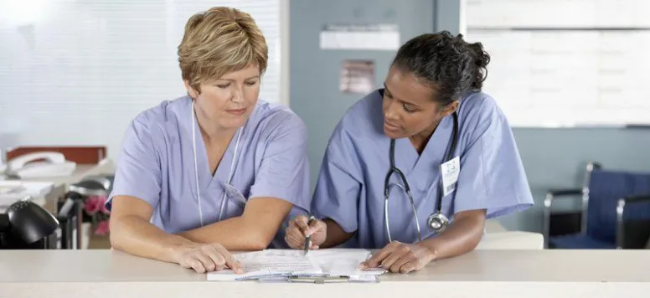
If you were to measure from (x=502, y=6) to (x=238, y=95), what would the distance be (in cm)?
324

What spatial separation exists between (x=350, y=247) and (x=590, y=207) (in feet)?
9.15

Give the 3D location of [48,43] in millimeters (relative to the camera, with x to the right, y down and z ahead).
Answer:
(-1501, -570, 4453)

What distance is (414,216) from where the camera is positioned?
1975 millimetres

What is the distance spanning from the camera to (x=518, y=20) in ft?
15.5

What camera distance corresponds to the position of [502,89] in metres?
4.79

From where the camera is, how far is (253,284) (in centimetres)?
140

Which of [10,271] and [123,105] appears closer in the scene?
[10,271]

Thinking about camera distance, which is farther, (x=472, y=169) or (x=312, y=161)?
(x=312, y=161)

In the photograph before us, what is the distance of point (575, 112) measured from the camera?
478 cm

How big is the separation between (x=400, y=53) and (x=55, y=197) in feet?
5.50

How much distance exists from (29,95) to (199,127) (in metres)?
2.84

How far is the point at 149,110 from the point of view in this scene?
76.5 inches

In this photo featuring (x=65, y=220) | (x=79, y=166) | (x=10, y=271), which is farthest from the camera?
(x=79, y=166)

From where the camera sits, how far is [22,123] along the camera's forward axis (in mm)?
4477

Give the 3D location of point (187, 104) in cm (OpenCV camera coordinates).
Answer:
(-33, -11, 196)

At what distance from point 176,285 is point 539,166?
3781 millimetres

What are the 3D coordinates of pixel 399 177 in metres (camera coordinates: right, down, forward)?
(0.18, 0.07, 1.96)

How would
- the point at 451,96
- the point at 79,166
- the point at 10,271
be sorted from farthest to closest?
the point at 79,166, the point at 451,96, the point at 10,271

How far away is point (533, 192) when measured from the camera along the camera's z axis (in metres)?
4.86

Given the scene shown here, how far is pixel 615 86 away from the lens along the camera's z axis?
4.77m

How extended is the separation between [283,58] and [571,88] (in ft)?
5.51

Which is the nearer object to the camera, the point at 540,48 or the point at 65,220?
the point at 65,220
